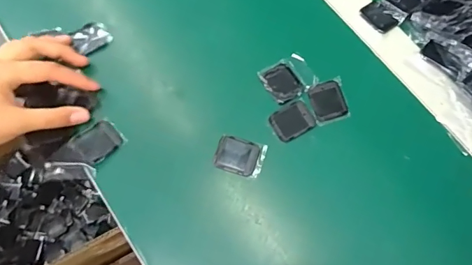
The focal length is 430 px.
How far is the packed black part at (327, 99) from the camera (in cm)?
42.8
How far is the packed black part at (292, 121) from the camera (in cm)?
42.0
